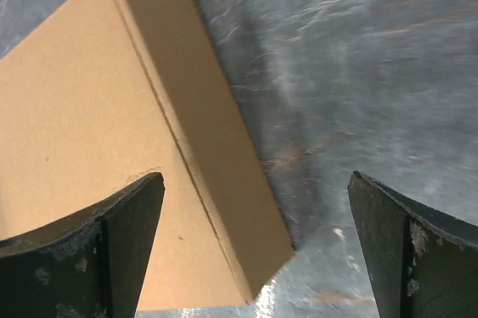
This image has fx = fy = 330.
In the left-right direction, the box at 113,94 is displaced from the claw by 7.4 centimeters left.
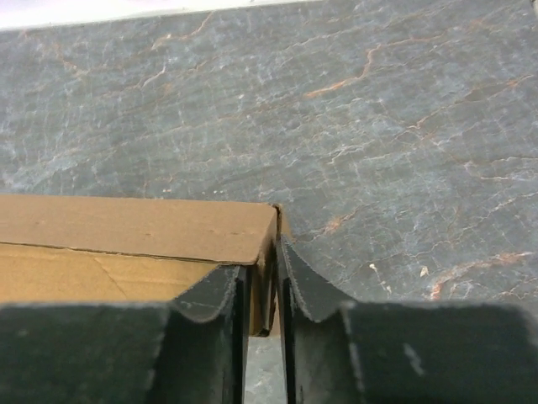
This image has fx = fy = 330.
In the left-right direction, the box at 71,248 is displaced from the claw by 8.8 centimeters left.
